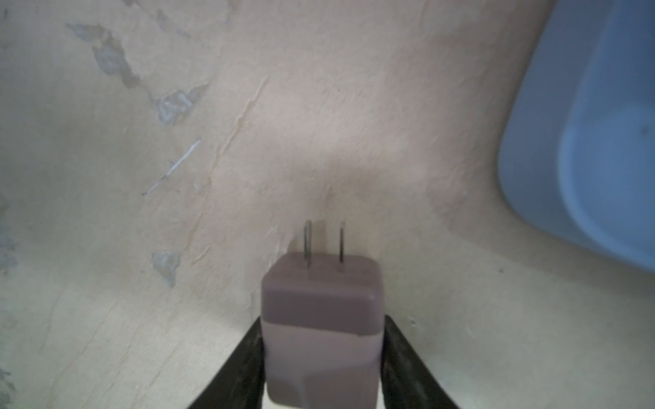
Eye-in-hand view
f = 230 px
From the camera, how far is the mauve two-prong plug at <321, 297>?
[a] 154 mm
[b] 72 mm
b
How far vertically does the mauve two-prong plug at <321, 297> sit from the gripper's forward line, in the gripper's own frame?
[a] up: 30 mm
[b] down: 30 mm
a
